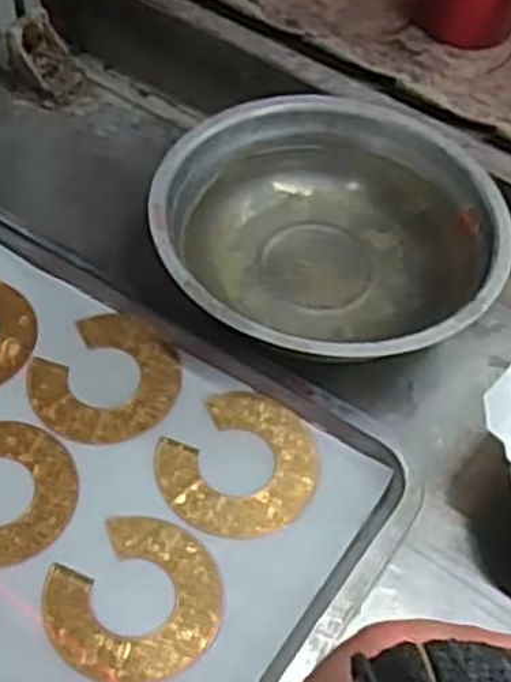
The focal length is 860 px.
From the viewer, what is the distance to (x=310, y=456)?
17.79 inches

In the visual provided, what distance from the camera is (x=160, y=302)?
50.5 centimetres

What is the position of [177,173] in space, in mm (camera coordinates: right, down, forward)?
(-46, -97, 516)

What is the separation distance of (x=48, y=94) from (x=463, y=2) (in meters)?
0.299

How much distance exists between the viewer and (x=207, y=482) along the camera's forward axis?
441 mm

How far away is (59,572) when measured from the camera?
1.332ft

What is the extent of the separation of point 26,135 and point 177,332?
217 millimetres

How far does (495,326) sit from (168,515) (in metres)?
0.233

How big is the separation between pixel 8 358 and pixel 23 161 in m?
0.182

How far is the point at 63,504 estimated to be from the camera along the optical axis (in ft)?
1.411

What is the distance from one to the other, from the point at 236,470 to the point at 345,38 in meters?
0.364

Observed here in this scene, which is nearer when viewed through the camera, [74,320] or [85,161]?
[74,320]

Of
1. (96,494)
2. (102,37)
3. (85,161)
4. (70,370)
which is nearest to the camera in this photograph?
(96,494)

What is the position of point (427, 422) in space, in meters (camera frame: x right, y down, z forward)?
(0.096, 0.047, 0.488)

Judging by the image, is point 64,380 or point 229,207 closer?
point 64,380

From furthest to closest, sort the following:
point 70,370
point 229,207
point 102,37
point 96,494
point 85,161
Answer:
point 102,37, point 85,161, point 229,207, point 70,370, point 96,494

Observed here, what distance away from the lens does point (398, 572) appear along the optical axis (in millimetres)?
420

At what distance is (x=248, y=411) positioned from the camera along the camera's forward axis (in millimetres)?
468

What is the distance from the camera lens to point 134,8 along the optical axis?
66.2cm

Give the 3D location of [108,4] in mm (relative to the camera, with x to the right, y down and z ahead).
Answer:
(-113, -254, 679)

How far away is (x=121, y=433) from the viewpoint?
1.500 feet

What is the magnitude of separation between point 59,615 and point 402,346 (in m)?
0.219

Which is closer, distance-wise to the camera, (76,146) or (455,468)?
(455,468)
